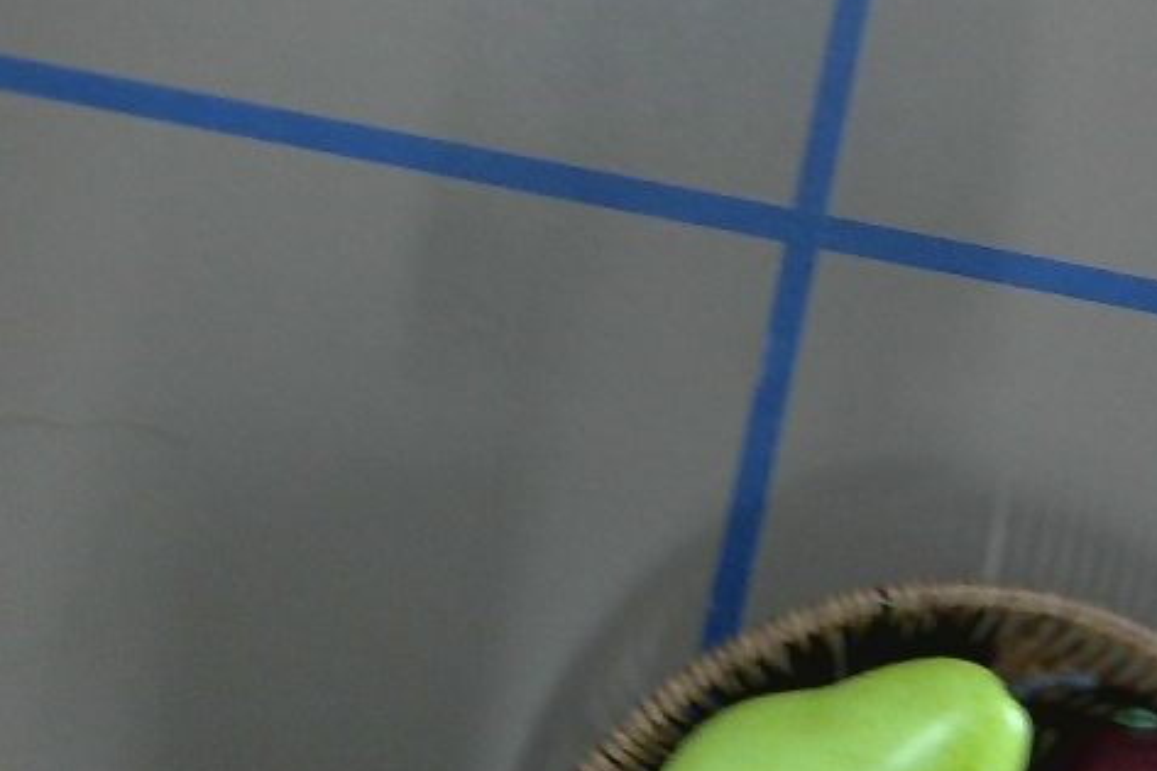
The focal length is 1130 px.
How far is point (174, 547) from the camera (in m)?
0.290
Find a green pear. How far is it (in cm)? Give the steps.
Pixel: (903, 750)
Edge pixels: (676, 750), (1028, 750)
Size in the image = 1028 - 676 = 352 px
True size ~ 8.0 cm
Distance from the camera = focal length * true size / size in the image = 1130 * 8.0 / 352 = 25.7 cm
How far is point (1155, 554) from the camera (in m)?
0.329
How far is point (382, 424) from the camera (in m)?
0.300
